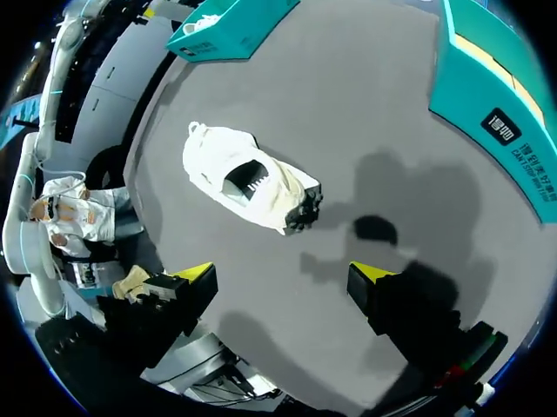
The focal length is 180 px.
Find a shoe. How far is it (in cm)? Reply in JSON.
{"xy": [262, 188], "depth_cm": 17.2}
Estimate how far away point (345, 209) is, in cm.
24.6
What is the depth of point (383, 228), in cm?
22.0
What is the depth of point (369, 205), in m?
0.23
